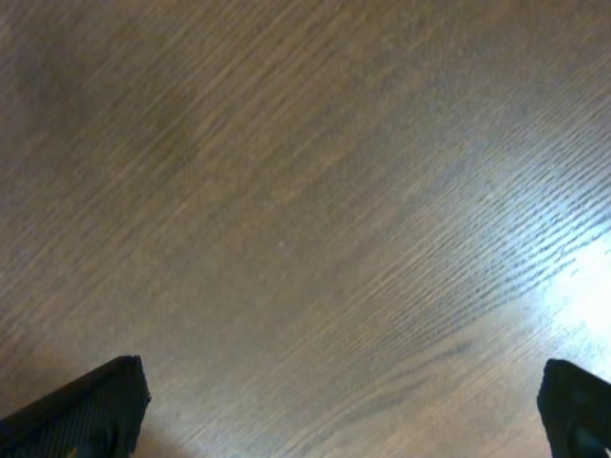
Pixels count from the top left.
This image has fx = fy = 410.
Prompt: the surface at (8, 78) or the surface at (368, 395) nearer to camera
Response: The surface at (8, 78) is the nearer one.

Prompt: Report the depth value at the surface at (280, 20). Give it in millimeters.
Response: Its depth is about 190mm.

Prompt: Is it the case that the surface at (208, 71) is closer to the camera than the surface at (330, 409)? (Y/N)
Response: Y

